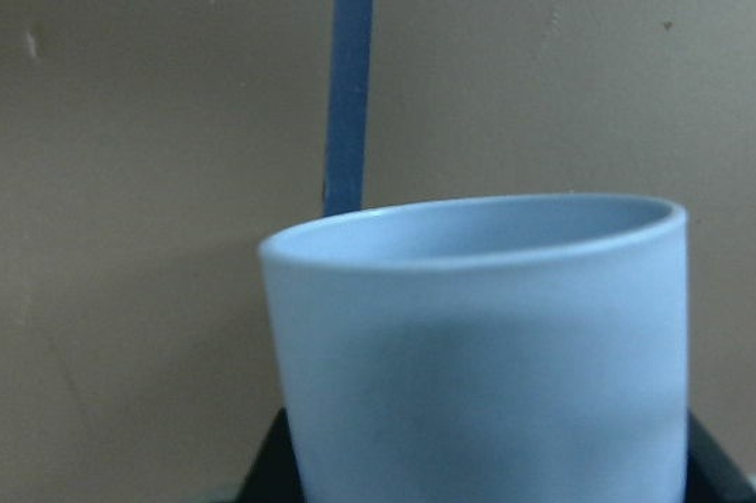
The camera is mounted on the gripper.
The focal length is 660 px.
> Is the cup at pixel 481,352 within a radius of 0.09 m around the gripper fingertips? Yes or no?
yes
